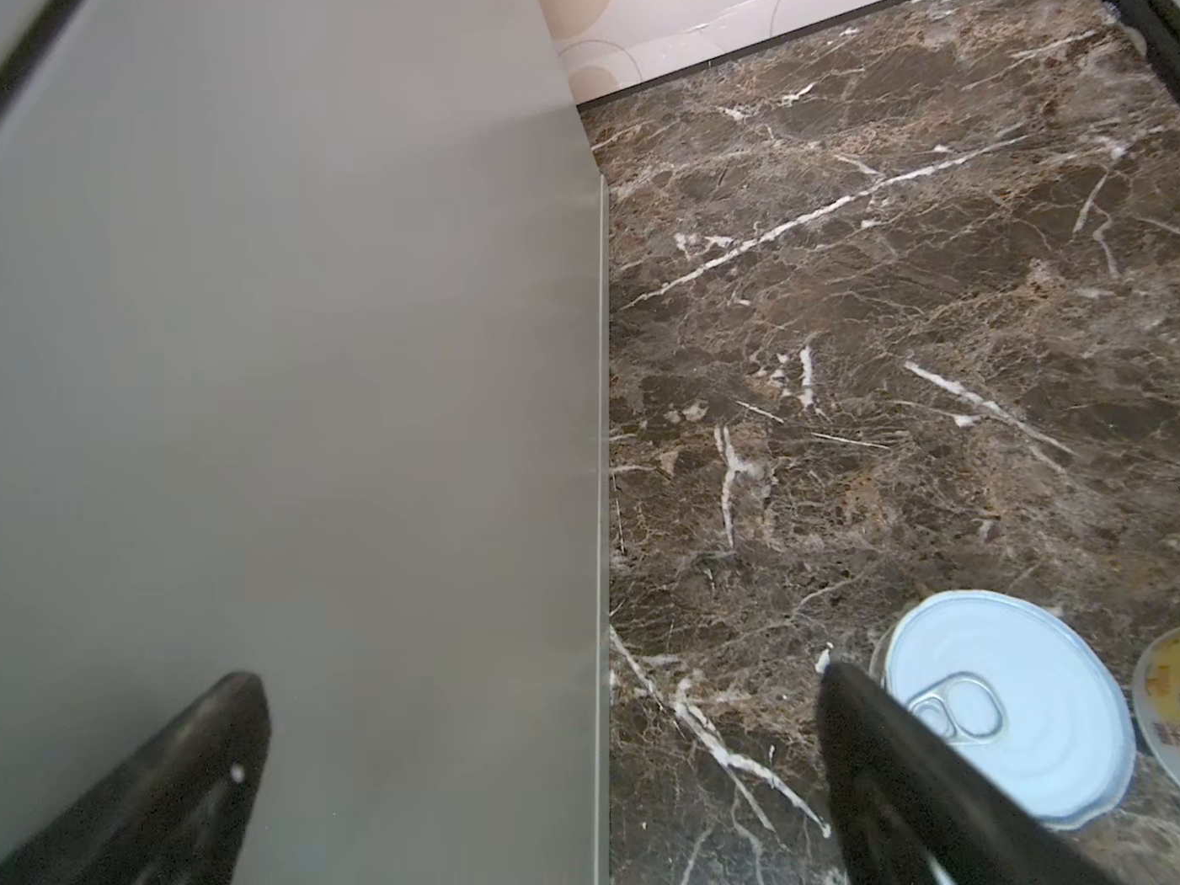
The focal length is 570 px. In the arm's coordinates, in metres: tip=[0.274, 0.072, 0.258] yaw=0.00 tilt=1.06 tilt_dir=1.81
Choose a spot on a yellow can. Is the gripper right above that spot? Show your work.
Yellow can: at (1176, 715)
Spot straight below the gripper: (719, 725)
Offset right in the picture ~ 0.175 m
Offset up in the picture ~ 0.000 m
Picture right, in the arm's axes = (cos(yaw), sin(yaw)) = (cos(0.00), sin(0.00)) = (1.000, 0.000)
Picture up, in the arm's axes = (-sin(yaw), cos(yaw)) = (0.000, 1.000)
Move = offset right * picture right + offset up * picture up = 0.175 * (1.000, 0.000) + 0.000 * (0.000, 1.000) = (0.175, 0.000) m
New position = tip + move = (0.274, 0.072) + (0.175, 0.000) = (0.449, 0.072) m
Length of the move = sqrt(0.175**2 + 0.000**2) = 0.175 m
Lined up (within 0.02 m)? 0.175 >= 0.02, so no
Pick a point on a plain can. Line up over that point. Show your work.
Plain can: at (1010, 715)
Spot straight below the gripper: (719, 725)
Offset right in the picture ~ 0.114 m
Offset up in the picture ~ 0.001 m
Picture right, in the arm's axes = (cos(yaw), sin(yaw)) = (cos(0.00), sin(0.00)) = (1.000, 0.000)
Picture up, in the arm's axes = (-sin(yaw), cos(yaw)) = (0.000, 1.000)
Move = offset right * picture right + offset up * picture up = 0.114 * (1.000, 0.000) + 0.001 * (0.000, 1.000) = (0.114, 0.001) m
New position = tip + move = (0.274, 0.072) + (0.114, 0.001) = (0.388, 0.073) m
Length of the move = sqrt(0.114**2 + 0.001**2) = 0.114 m
Lined up already (within 0.02 m)? 0.114 >= 0.02, so no
